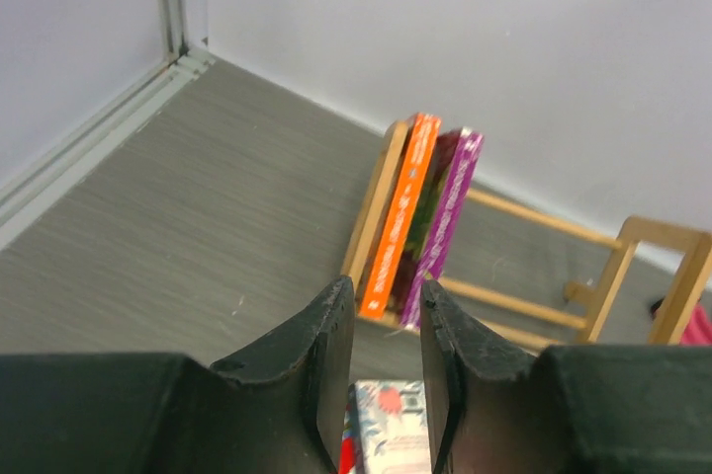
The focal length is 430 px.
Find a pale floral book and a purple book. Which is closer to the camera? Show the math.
Pale floral book: at (387, 400), depth ≈ 43.6 cm
Purple book: at (460, 142), depth ≈ 38.4 cm
Comparison: 38.4 < 43.6
Closer to the camera: purple book
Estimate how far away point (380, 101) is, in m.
0.705
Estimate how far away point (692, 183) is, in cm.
65.7
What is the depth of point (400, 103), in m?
0.697
